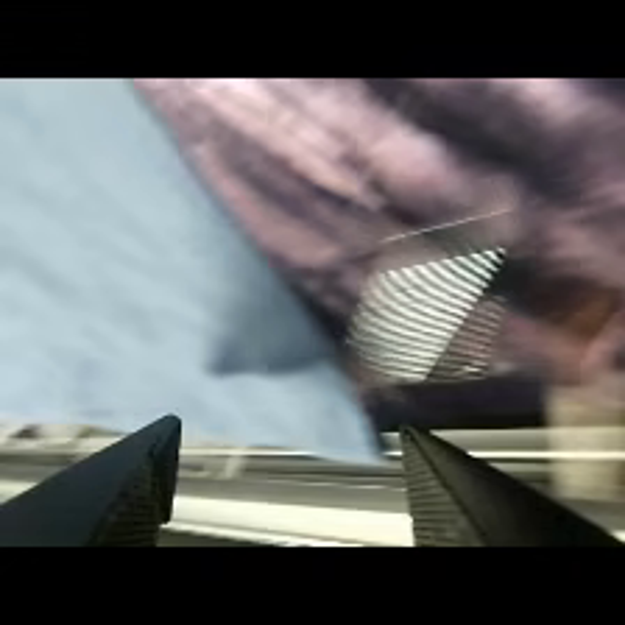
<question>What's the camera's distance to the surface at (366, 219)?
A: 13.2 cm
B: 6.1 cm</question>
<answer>A</answer>
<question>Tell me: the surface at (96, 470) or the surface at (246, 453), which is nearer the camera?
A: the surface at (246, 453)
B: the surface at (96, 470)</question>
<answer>B</answer>
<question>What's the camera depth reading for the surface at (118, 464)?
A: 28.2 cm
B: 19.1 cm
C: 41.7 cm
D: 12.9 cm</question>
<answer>D</answer>
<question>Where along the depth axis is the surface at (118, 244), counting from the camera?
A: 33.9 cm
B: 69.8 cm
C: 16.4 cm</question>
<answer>C</answer>
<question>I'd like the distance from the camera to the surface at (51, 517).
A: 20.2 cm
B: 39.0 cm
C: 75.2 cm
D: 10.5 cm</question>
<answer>D</answer>
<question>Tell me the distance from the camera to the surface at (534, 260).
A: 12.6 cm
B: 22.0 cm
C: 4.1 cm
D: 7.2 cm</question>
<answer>A</answer>
